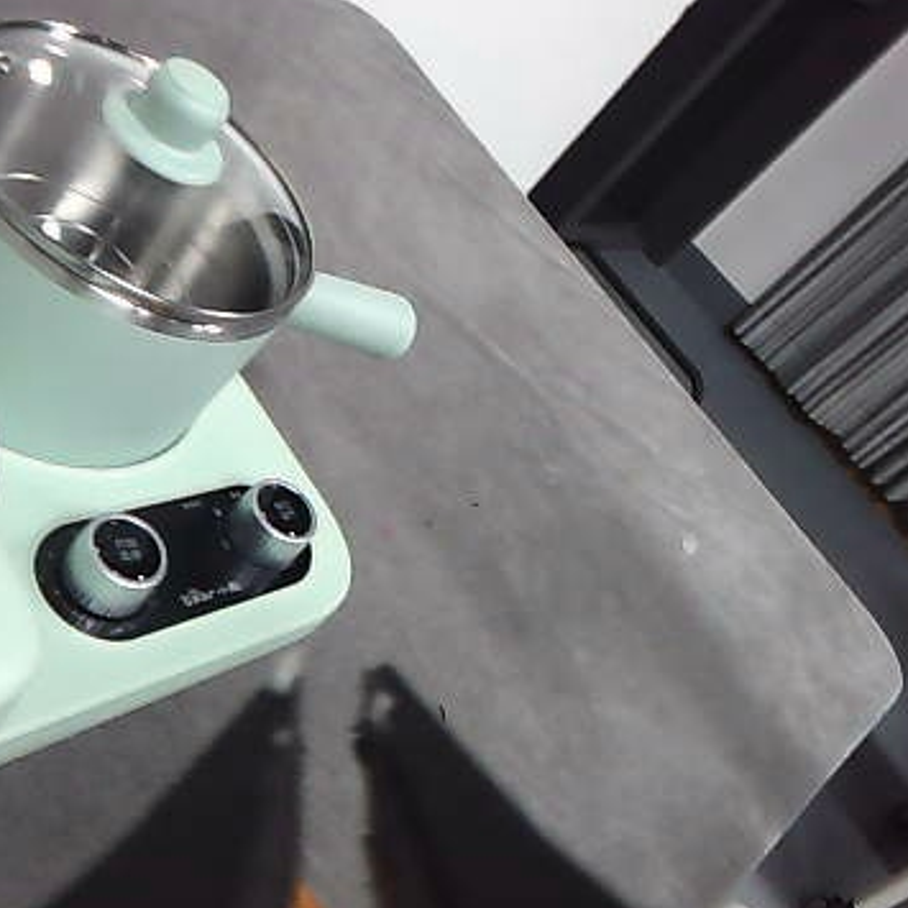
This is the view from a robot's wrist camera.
the knob at pixel x=113, y=556_width:
0.039 m
